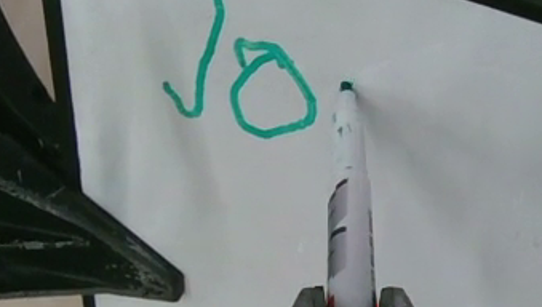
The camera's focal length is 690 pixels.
Find the depth of point (424, 267). Answer in cm.

21.2

Checking: how far is point (408, 191) from my camera right now, in cm?

20.1

Work out how far the white marker located at (350, 186) is from the camera's viewpoint. Answer in cm.

15.8

distance camera point (402, 130)
Answer in cm.

19.2

